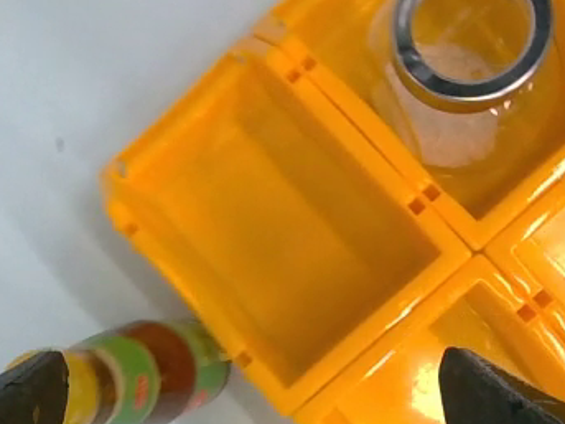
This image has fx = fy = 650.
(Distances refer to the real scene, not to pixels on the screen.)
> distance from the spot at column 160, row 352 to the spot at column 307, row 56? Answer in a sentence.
A string stretched from the spot at column 160, row 352 to the spot at column 307, row 56 would measure 6.4 inches.
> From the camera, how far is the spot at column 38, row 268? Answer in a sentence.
Along the camera's viewing axis, the spot at column 38, row 268 is 16.2 inches out.
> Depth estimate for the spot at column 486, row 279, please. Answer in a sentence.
The distance from the camera to the spot at column 486, row 279 comes out to 11.8 inches.
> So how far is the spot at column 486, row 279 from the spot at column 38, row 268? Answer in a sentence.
The actual distance between the spot at column 486, row 279 and the spot at column 38, row 268 is close to 10.9 inches.
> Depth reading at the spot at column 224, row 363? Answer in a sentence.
Along the camera's viewing axis, the spot at column 224, row 363 is 14.6 inches out.
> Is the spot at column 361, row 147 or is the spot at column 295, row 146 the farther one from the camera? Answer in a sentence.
Comparing how far the spot at column 361, row 147 and the spot at column 295, row 146 are from the camera, the farther is the spot at column 295, row 146.
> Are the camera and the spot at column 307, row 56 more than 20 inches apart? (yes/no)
no
